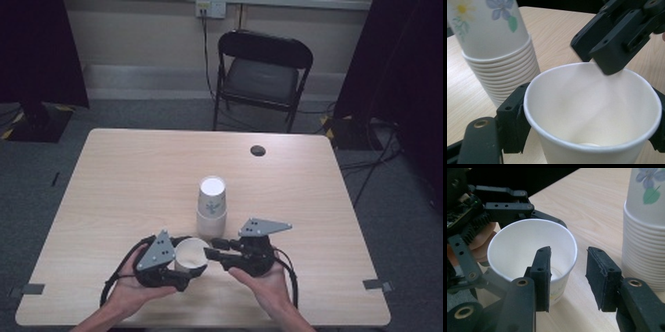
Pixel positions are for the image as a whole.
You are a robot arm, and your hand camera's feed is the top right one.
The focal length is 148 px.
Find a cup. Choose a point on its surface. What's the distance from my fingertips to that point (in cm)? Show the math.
Where the fingertips would meet: pixel (581, 92), depth ≈ 11.4 cm
Cup: pixel (588, 102), depth ≈ 10.4 cm
Forward = object depth - fingertip depth = 10.4 - 11.4 = -1.0 cm
Right of the fingertips ≈ 0.4 cm
Down from the fingertips ≈ 0.7 cm
Total distance = √(forward² + right² + down²) = √((-1.0)² + 0.4² + 0.7²) = 1.3 cm
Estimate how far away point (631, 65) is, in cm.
28.1
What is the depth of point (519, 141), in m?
0.072
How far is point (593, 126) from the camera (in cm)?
11.3
